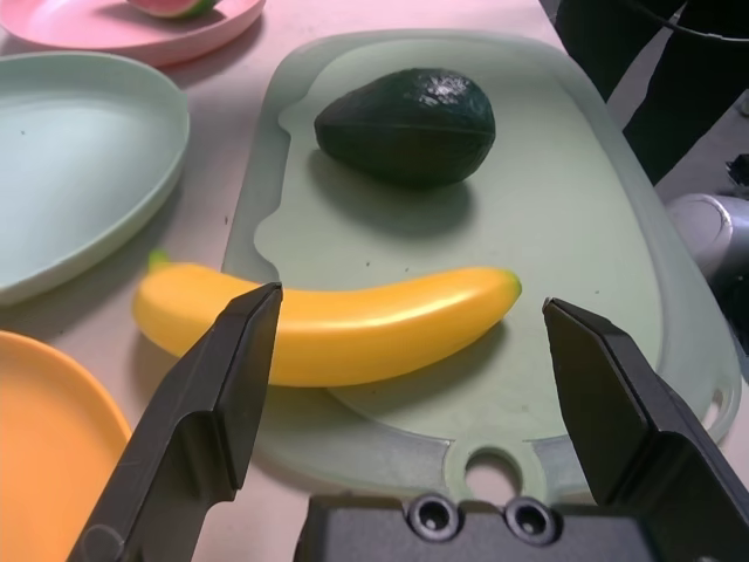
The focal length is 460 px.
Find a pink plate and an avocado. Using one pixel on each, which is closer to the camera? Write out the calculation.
Pink plate: at (110, 26), depth ≈ 35.2 cm
Avocado: at (414, 128), depth ≈ 20.1 cm
Compare the depths: 20.1 < 35.2
Closer: avocado
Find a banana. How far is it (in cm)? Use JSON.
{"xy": [339, 338], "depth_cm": 15.1}
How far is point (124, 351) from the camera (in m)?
0.185
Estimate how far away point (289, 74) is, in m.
0.314
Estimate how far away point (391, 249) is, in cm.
21.6
